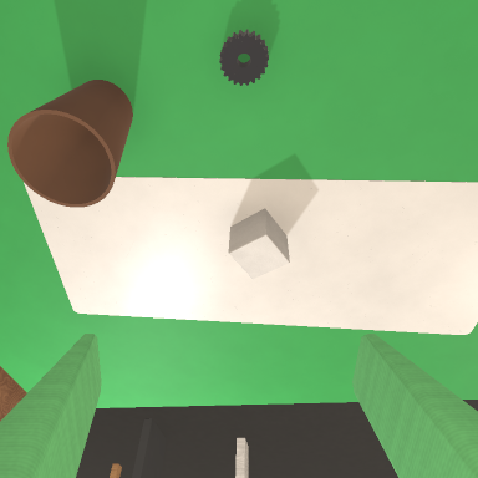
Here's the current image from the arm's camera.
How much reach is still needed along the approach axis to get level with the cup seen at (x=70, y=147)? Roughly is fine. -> Along where the gripper points, the separation between its tips and the cup seen at (x=70, y=147) is 27 centimeters.
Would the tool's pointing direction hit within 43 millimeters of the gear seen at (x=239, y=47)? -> No
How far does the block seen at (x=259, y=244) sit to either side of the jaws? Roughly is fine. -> The left-right offset of the block seen at (x=259, y=244) with respect to the end effector is 6 centimeters to the right.
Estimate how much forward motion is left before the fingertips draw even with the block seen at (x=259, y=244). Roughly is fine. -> The axial distance from the jaws to the block seen at (x=259, y=244) is 27 centimeters.
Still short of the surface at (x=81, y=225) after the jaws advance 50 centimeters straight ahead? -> No
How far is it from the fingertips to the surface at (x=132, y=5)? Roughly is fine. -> The distance from the fingertips to the surface at (x=132, y=5) is 30 centimeters.
